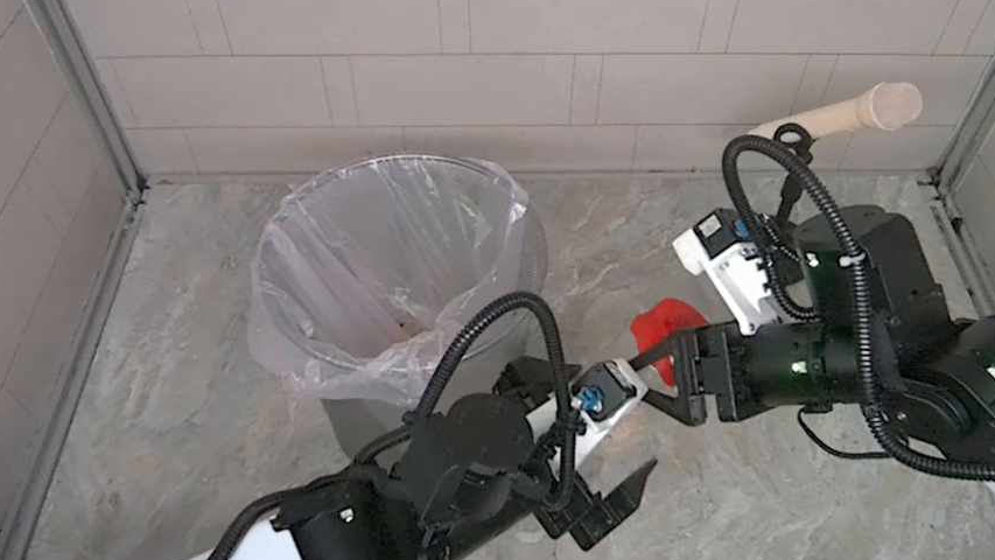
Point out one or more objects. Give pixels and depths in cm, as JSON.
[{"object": "clear plastic bin liner", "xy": [355, 265], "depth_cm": 88.9}]
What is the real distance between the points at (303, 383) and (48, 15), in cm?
61.0
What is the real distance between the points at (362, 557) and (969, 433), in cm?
35.2
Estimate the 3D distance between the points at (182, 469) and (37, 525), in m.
0.150
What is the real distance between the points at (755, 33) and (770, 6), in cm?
4.1
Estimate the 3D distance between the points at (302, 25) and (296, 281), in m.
0.418
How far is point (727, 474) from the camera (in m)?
0.942
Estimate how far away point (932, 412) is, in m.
0.468
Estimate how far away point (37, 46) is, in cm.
104.5
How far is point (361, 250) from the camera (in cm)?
89.3
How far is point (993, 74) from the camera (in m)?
1.115
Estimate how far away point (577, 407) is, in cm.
55.3
